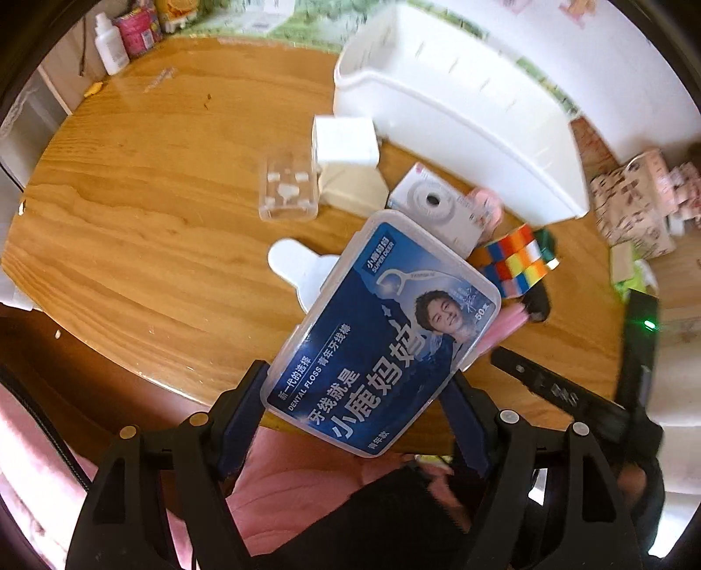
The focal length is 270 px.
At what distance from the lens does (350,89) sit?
0.656 ft

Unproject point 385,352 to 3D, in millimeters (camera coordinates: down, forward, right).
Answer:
(21, 93, 12)

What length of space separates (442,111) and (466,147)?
0.052m

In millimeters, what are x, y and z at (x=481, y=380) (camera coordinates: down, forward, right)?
(92, 251, 139)

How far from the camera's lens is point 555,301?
0.290m

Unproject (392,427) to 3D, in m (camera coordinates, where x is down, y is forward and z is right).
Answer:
(0.054, 0.098, 0.017)

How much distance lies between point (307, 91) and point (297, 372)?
307 mm

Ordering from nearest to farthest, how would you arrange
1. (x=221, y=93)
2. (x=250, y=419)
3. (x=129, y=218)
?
(x=250, y=419)
(x=129, y=218)
(x=221, y=93)

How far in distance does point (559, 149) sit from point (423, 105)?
0.256 m

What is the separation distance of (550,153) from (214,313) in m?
0.490

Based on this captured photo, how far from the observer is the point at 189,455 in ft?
0.177

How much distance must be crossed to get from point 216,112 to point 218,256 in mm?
175

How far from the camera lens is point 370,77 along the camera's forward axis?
0.183 meters

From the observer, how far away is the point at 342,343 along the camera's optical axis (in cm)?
9.2

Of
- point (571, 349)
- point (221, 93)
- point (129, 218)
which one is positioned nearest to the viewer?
point (129, 218)

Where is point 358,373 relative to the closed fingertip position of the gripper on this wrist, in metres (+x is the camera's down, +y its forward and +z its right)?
(-0.006, -0.037, 0.003)

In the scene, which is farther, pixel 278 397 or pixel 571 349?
pixel 571 349

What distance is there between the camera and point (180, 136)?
211 mm

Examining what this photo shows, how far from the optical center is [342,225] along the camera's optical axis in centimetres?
23.6

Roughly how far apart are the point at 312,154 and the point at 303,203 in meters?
0.053

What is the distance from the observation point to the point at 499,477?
4.7 centimetres

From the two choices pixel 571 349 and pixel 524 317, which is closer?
pixel 524 317

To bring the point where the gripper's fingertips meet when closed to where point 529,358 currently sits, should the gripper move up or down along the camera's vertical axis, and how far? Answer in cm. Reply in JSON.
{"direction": "down", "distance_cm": 4.4}

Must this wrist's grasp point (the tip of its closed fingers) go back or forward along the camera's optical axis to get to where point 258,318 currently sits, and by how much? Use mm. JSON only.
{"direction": "forward", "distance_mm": 81}

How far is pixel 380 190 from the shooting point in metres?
0.226

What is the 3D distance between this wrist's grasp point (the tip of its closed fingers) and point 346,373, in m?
0.038

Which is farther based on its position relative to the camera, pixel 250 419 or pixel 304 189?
pixel 304 189
